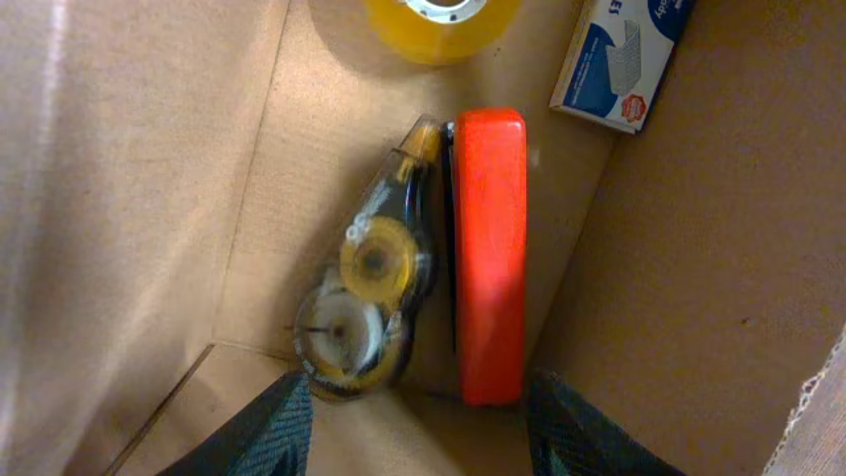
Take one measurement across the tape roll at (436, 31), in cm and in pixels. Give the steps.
Real size ≈ 4.0 cm
Edge pixels: (377, 32), (501, 32)
Size in the image = 501 − 377 = 124 px
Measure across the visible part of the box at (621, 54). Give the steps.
Real size ≈ 3.2 cm
Edge pixels: (574, 37), (663, 69)
Size in the image = √((663 − 574)² + (69 − 37)²) = 95 px
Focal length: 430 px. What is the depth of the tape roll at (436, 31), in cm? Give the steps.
Depth = focal length × real size / size in the image = 430 × 4.0 / 124 = 13.9 cm
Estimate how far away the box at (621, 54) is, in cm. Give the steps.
Depth = focal length × real size / size in the image = 430 × 3.2 / 95 = 14.5 cm
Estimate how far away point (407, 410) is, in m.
0.16
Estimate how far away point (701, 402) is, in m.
0.10
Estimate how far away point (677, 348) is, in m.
0.11
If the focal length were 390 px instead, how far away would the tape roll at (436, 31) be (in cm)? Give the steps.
Depth = focal length × real size / size in the image = 390 × 4.0 / 124 = 12.6 cm
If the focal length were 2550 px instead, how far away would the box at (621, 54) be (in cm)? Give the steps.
Depth = focal length × real size / size in the image = 2550 × 3.2 / 95 = 85.9 cm
